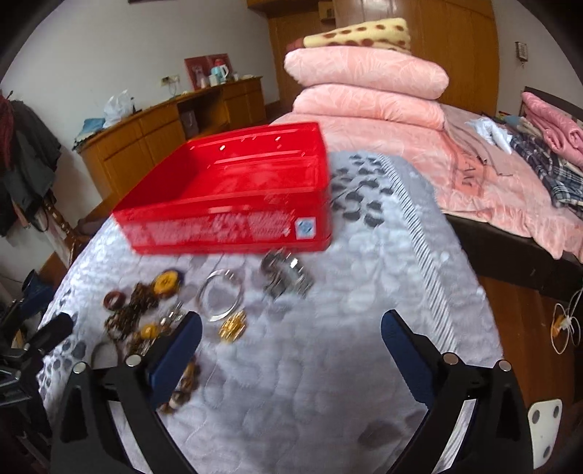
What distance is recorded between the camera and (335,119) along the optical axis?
2.479 feet

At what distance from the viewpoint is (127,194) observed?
0.740ft

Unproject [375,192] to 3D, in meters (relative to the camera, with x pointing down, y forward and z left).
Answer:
(-0.073, 0.273, -0.110)

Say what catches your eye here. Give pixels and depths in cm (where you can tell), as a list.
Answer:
- silver watch [286, 276]: 17.8 cm
- brown ring-shaped bangle [114, 299]
- clear bangle [219, 294]
- empty red plastic box [233, 197]: 17.3 cm

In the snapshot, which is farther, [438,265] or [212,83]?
[212,83]

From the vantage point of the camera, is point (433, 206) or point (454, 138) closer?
point (433, 206)

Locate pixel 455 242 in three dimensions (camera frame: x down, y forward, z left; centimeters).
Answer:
(-0.7, 19.9, -18.0)

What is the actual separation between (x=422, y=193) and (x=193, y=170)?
39.0 centimetres

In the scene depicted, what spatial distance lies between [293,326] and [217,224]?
0.111 meters

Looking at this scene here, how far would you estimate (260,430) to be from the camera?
107 mm

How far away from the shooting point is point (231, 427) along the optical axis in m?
0.109

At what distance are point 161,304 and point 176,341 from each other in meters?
0.133

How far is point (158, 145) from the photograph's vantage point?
1381mm

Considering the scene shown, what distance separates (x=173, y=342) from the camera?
3.04 inches

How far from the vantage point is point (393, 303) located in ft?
0.531

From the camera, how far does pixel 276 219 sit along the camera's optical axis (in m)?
0.187

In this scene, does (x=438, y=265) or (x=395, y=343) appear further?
(x=438, y=265)

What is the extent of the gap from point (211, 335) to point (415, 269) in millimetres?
184
